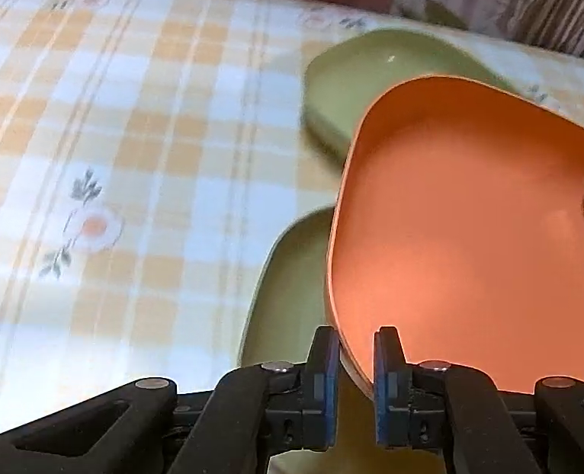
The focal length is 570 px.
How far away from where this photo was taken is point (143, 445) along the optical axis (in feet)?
0.265

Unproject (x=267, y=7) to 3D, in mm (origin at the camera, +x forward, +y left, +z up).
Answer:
(446, 23, 190)

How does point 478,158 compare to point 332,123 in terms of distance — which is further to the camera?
point 332,123

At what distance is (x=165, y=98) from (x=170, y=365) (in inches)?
7.18

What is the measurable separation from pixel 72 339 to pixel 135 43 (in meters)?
0.232

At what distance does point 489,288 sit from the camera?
7.99 inches

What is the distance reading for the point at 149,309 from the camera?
0.268 metres

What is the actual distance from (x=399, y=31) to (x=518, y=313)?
26.4 cm

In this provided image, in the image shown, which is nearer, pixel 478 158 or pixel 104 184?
pixel 478 158

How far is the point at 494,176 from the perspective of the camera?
0.223m

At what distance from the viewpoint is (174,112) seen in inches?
13.82

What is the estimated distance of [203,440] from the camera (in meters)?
0.078

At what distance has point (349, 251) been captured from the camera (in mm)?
192

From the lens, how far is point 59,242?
0.921 ft

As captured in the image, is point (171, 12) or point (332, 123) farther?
point (171, 12)

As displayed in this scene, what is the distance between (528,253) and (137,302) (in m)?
0.179

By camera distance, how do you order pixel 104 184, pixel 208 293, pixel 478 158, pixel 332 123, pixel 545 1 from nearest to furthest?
pixel 478 158 < pixel 208 293 < pixel 104 184 < pixel 332 123 < pixel 545 1

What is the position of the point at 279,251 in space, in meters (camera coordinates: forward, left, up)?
(0.259, 0.006, -0.006)

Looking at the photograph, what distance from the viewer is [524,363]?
0.627 ft

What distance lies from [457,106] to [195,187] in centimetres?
15.7

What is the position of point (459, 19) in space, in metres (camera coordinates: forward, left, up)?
(0.557, -0.175, 0.232)

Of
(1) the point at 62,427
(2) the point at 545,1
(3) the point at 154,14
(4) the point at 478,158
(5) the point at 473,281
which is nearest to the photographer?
(1) the point at 62,427

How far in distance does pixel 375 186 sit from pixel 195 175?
0.144 m
